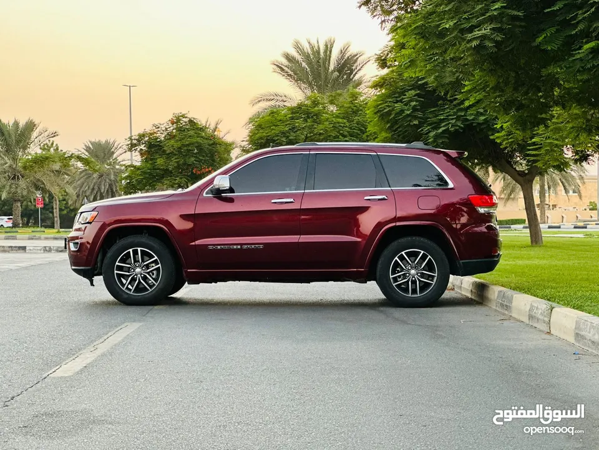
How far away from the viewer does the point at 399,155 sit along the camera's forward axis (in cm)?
976

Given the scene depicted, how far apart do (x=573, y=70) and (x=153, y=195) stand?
17.4 feet

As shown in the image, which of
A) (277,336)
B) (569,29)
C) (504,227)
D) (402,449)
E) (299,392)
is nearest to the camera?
(402,449)

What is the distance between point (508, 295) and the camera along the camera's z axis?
9.16 m

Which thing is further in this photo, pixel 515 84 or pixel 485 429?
pixel 515 84

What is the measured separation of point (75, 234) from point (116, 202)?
2.30ft

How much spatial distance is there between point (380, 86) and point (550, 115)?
28.3ft

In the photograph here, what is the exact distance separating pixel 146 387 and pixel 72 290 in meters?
7.09

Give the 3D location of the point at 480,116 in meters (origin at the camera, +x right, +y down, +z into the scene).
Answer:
(4.73, -2.83, 20.25)

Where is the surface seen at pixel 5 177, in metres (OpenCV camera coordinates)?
(-21.94, -3.57, 57.84)

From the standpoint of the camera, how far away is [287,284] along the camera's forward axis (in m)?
13.4

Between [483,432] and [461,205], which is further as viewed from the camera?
[461,205]

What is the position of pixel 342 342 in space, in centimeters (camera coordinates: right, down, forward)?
(39, 107, 709)

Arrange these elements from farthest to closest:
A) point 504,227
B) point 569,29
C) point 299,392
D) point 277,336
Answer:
point 504,227
point 569,29
point 277,336
point 299,392

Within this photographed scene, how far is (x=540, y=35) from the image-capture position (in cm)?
905

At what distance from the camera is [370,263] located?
9648 millimetres

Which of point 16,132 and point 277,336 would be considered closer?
point 277,336

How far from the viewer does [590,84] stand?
30.6 feet

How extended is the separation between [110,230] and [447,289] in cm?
525

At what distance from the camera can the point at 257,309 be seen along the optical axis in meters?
9.59

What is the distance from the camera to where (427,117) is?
20.7 meters

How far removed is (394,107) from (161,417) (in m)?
17.1

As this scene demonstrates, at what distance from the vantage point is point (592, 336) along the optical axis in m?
6.74
